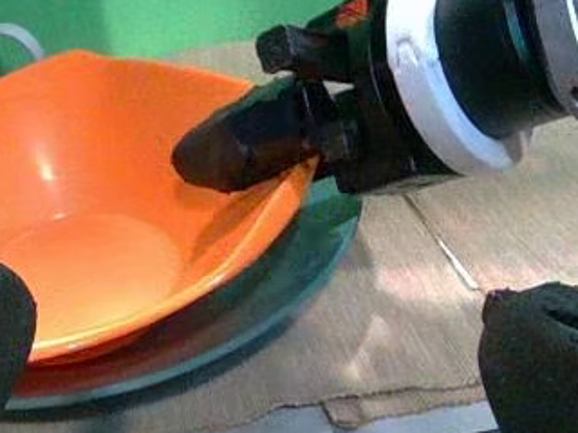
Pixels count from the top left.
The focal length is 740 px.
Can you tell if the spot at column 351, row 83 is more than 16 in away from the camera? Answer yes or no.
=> no
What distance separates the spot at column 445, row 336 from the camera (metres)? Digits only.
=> 0.274
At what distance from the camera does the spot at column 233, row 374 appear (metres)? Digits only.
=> 0.257
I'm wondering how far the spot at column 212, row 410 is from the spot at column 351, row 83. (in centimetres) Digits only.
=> 11.5
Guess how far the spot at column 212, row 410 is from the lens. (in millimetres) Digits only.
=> 244
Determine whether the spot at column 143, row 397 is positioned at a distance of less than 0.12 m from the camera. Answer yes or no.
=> no
